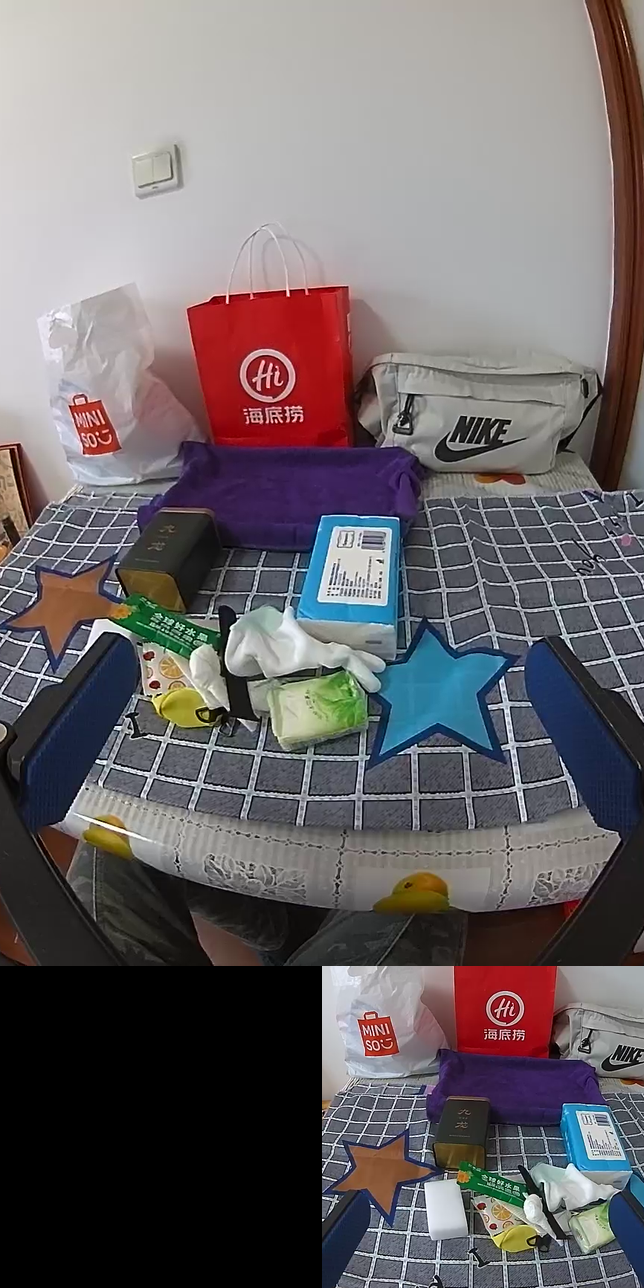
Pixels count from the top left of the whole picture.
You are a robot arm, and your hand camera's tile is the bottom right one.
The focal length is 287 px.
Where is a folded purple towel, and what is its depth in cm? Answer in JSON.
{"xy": [518, 1086], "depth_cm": 64.0}
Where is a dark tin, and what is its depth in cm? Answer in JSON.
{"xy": [461, 1133], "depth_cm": 42.9}
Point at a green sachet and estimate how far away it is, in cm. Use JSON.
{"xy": [493, 1184], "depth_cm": 37.2}
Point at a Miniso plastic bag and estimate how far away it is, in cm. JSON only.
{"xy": [384, 1012], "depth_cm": 52.3}
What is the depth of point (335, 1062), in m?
0.810
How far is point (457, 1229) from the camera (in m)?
0.337
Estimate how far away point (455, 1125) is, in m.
0.440
